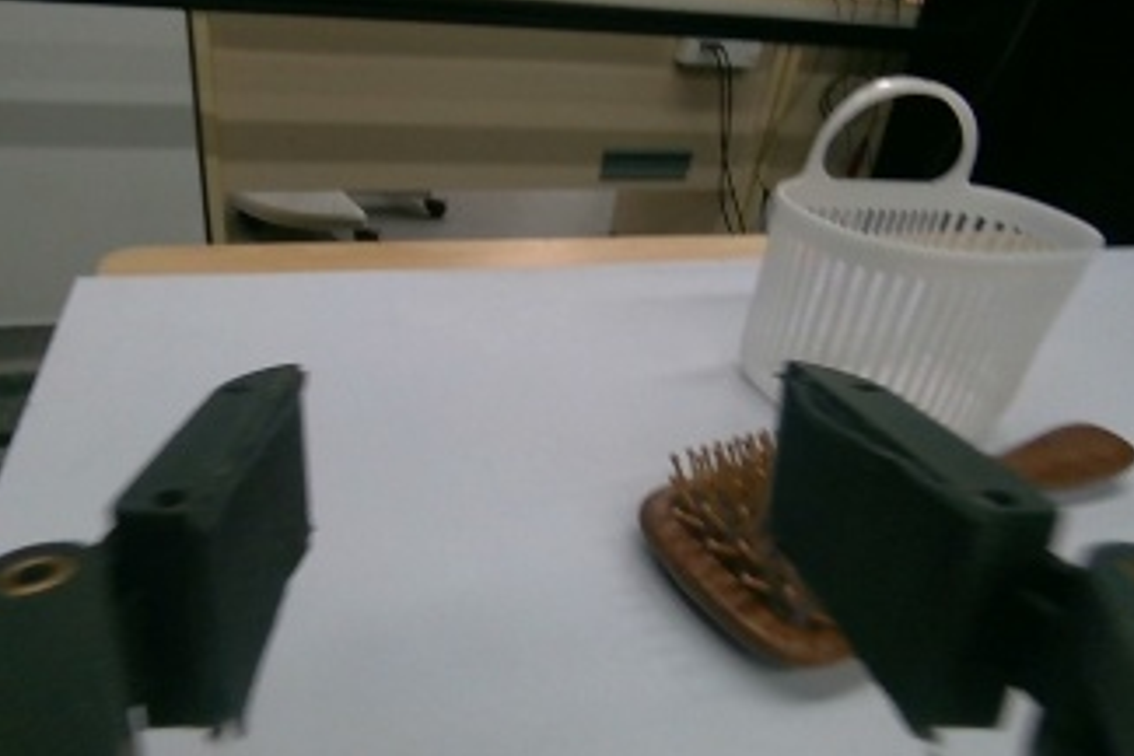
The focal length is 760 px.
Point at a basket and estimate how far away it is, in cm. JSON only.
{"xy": [918, 292], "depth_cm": 29.8}
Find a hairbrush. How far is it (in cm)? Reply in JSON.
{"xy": [747, 547], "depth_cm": 24.5}
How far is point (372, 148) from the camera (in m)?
1.474
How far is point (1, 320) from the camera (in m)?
1.411
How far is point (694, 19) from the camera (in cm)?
116.0
